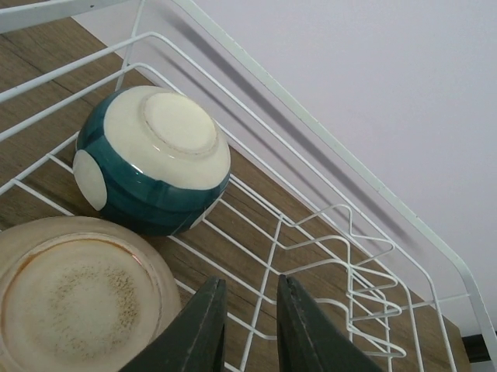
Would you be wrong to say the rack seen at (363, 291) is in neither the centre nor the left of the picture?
No
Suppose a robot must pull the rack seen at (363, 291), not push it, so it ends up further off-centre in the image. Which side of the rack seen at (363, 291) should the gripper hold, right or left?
Right
